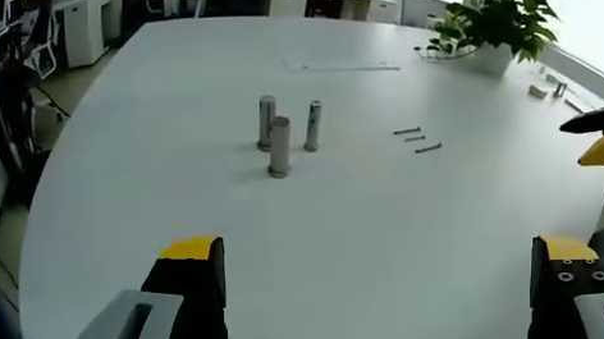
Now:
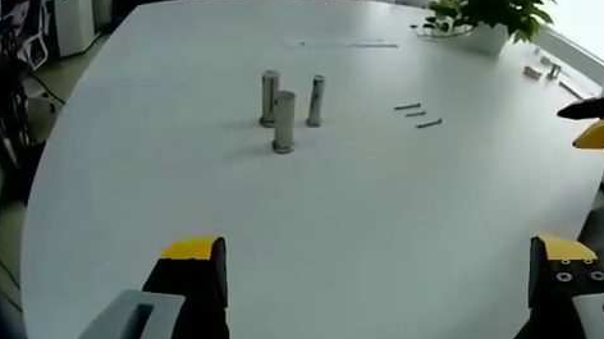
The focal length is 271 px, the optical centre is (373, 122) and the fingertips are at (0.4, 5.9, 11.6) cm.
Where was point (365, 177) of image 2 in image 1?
[360, 202]
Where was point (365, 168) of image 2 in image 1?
[361, 193]
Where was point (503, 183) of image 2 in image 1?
[506, 202]
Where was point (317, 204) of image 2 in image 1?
[312, 228]
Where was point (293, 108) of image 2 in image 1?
[288, 134]
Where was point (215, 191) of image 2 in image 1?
[212, 210]
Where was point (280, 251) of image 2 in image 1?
[275, 271]
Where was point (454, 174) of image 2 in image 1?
[453, 199]
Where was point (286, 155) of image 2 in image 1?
[281, 179]
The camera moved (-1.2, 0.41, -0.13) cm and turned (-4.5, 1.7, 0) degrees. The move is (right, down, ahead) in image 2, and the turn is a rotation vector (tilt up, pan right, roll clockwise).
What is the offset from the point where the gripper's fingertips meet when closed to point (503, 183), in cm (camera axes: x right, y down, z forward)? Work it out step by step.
Same point in image 1: (506, 202)
Lens distortion: too large to triangulate
Depth by eye ≈ 31.5 cm
Right of the camera ≈ 16.9 cm
Down from the camera ≈ 7.9 cm
From the fingertips = (right, down, depth) - fingertips = (16.9, 7.9, 31.5) - (0.4, 5.9, 11.6) = (16.5, 2.0, 19.9) cm
Between the fingers? no
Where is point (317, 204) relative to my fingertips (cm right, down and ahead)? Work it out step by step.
Same point in image 1: (312, 228)
Lens distortion: too large to triangulate
Depth by eye ≈ 23.4 cm
Right of the camera ≈ -5.0 cm
Down from the camera ≈ 7.4 cm
From the fingertips = (right, down, depth) - fingertips = (-5.0, 7.4, 23.4) - (0.4, 5.9, 11.6) = (-5.4, 1.5, 11.8) cm
Between the fingers? no
